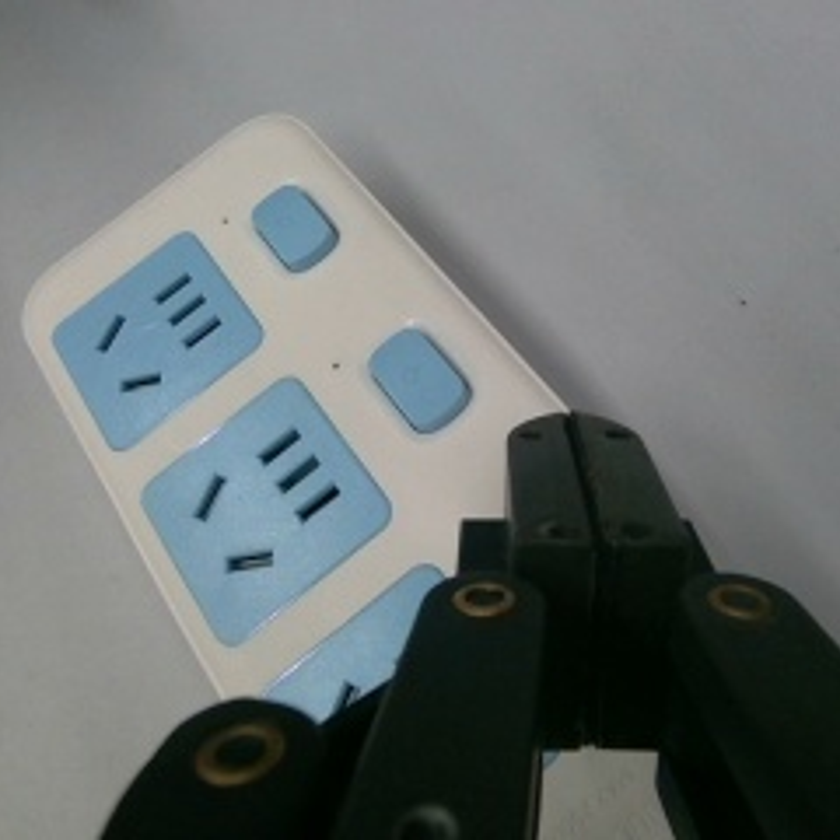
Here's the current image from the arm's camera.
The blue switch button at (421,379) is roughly 11 millimeters across.
